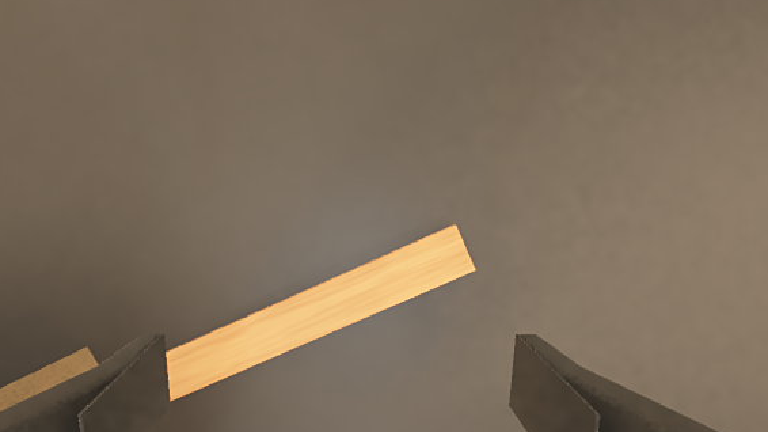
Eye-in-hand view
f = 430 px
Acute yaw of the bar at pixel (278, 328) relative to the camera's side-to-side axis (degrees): 24
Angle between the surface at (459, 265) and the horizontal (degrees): 0
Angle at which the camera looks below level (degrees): 88
